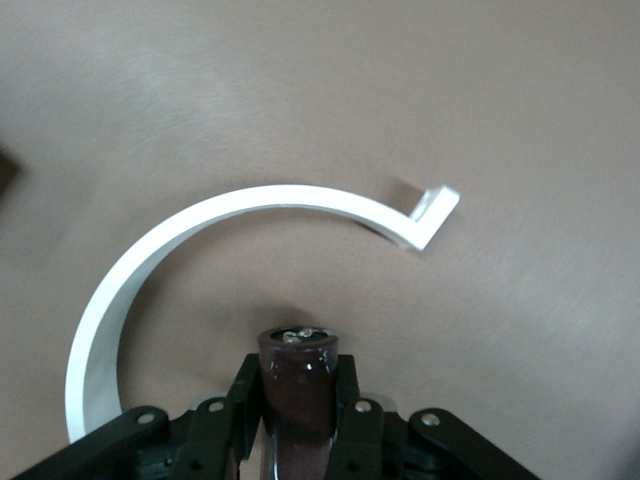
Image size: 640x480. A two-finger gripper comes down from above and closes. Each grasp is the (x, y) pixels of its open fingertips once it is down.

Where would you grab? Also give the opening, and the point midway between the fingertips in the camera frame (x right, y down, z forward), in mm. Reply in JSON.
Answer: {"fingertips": [[192, 179], [233, 248]], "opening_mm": 32, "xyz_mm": [-44, -12, 155]}

